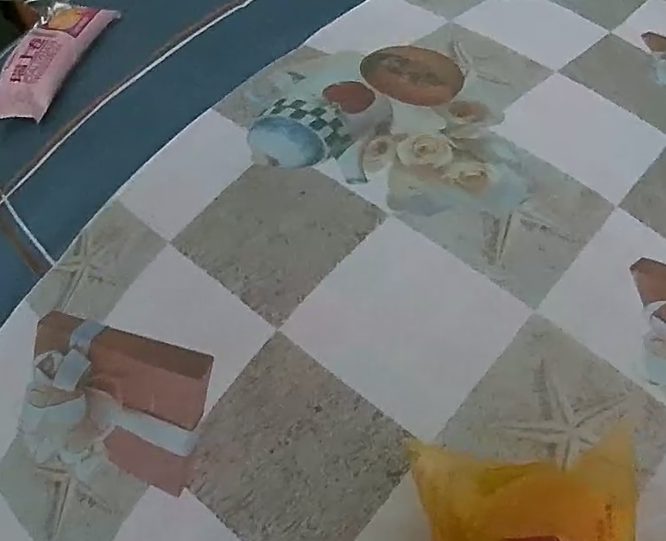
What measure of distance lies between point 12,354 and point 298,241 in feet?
0.449

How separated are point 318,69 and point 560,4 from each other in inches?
5.89

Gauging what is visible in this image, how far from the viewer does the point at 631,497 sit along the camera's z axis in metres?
0.116

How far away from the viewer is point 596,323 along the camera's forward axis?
6.83 inches

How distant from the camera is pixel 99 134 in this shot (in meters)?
0.271

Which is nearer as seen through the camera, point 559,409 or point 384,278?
point 559,409

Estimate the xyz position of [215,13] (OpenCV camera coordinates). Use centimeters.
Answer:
(-8.3, -16.7, 31.6)

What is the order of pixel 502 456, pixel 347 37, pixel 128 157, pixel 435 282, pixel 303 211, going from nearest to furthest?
pixel 502 456 → pixel 435 282 → pixel 303 211 → pixel 128 157 → pixel 347 37

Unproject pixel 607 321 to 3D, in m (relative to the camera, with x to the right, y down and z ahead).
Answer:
(0.096, 0.015, 0.173)

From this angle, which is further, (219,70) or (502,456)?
(219,70)

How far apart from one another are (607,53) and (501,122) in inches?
3.61

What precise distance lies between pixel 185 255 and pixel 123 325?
0.037m

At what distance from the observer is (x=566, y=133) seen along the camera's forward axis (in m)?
0.222

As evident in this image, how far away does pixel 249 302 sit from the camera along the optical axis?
7.82 inches

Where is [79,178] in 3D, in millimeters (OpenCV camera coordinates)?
(-131, -54, 256)

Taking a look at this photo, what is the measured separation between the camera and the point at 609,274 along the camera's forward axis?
18.3 centimetres

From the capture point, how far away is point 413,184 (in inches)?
8.48

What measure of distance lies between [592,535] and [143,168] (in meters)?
0.238

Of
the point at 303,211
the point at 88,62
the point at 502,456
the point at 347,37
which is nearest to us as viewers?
the point at 502,456

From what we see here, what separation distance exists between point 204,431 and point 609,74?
24.9 cm

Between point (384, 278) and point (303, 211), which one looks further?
point (303, 211)

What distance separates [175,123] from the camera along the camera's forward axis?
0.855ft

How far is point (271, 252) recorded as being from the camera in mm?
208
